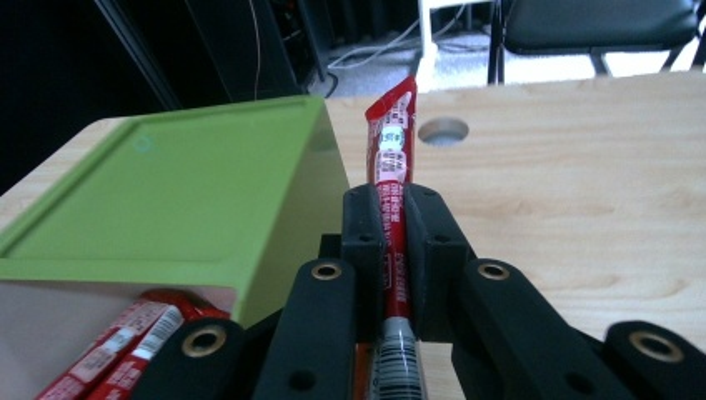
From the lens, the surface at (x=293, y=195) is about 152mm away.
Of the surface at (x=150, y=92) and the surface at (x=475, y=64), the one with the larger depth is the surface at (x=475, y=64).
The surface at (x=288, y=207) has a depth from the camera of 147mm.
